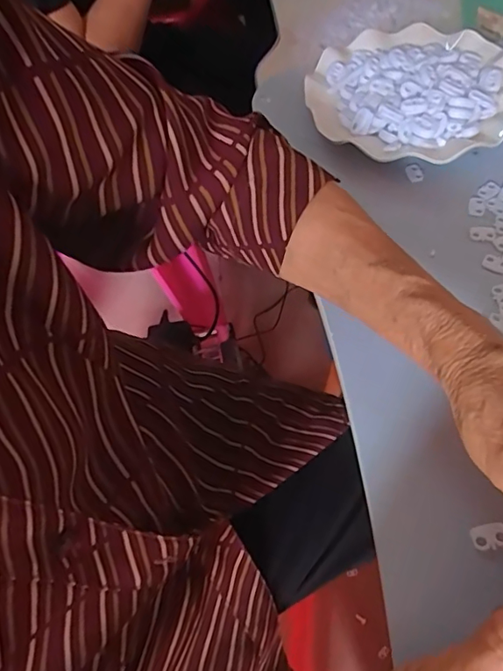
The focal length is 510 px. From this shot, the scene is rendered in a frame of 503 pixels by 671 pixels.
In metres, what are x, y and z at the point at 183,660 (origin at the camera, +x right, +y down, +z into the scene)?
(-0.042, 0.229, 0.365)

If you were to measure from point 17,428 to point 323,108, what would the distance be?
1.115 ft

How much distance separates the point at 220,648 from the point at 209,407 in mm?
181

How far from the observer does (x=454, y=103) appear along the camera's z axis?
39.1 cm

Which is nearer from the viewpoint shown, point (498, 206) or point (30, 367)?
point (30, 367)

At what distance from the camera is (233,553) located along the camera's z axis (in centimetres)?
39.6

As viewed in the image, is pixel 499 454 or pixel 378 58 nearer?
pixel 499 454

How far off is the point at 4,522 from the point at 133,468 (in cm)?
10.2

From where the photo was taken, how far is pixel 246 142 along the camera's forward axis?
30.3cm

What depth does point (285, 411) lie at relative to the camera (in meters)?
0.472

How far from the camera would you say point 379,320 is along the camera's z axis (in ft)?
0.837

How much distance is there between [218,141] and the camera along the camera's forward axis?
11.98 inches

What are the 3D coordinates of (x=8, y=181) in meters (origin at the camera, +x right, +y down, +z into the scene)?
(-0.091, -0.060, 0.229)

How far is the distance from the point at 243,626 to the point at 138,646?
0.248 feet

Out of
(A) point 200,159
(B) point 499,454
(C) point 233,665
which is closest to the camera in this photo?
(B) point 499,454

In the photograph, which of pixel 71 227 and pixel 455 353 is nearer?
pixel 455 353

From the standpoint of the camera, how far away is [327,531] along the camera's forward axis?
19.05 inches

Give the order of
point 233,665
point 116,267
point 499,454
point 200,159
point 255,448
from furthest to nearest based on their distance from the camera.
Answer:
1. point 255,448
2. point 233,665
3. point 116,267
4. point 200,159
5. point 499,454

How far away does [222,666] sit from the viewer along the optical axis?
1.209ft

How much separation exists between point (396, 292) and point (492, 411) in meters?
0.079

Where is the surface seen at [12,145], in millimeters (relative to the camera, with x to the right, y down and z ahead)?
(-89, -74, 228)

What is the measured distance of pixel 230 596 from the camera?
38.9 cm

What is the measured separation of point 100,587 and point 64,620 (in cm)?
2.2
